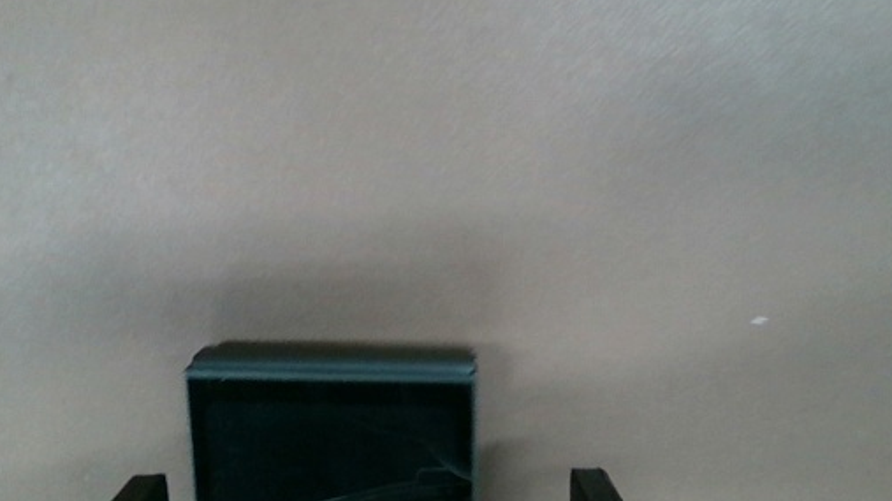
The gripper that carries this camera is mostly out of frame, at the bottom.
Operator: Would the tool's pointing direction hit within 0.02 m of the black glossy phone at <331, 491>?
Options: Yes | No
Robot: Yes
